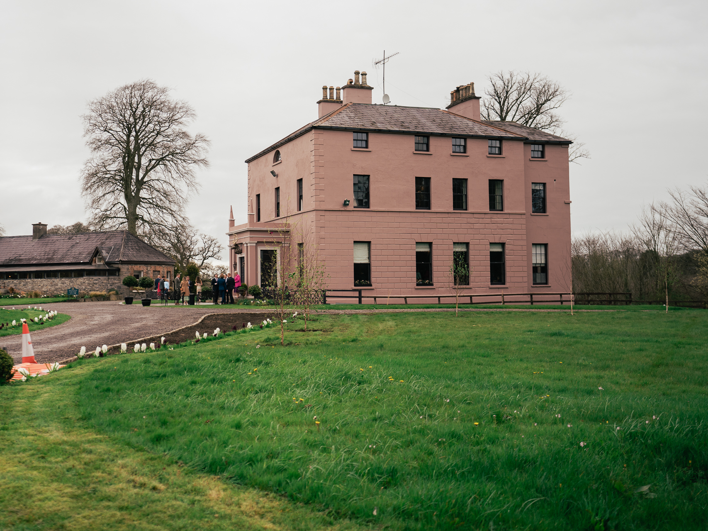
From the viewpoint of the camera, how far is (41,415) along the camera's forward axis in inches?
240

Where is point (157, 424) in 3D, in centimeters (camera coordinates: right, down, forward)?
(-215, 173, 573)

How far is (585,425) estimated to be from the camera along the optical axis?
19.3 feet

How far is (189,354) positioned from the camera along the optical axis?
33.3 ft

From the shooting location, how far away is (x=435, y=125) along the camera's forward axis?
101 feet

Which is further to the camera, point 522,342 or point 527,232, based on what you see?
point 527,232

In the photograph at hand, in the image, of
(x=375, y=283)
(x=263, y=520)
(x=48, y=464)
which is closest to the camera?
(x=263, y=520)

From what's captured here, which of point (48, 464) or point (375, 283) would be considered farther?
point (375, 283)

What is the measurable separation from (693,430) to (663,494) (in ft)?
5.24

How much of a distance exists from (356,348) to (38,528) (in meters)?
8.20

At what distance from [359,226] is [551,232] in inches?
499

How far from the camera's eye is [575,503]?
13.5 ft

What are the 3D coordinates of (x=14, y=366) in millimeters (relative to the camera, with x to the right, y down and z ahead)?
(-5981, 1787, 9207)

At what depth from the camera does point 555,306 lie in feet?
90.1

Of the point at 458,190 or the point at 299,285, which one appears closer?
the point at 299,285

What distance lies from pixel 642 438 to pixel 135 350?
9.50 metres

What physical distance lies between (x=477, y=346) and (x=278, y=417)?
22.8 feet

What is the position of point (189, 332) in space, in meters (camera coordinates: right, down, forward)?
(-4.89, 1.98, 15.61)

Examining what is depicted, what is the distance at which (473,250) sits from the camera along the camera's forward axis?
30.7 m

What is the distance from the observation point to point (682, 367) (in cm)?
992

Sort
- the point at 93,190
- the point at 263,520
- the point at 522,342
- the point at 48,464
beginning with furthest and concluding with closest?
the point at 93,190
the point at 522,342
the point at 48,464
the point at 263,520

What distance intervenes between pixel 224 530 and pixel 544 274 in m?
31.8

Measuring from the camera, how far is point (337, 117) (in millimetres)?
29174
